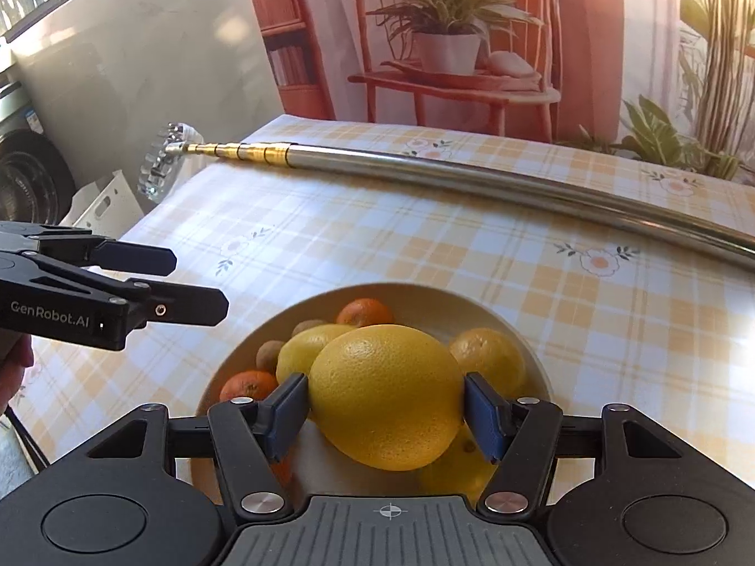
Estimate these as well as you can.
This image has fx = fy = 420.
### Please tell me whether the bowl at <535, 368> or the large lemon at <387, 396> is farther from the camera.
The bowl is further away.

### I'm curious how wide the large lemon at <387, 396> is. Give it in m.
0.047 m

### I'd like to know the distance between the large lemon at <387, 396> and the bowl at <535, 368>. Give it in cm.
I'd say 11.8 cm.

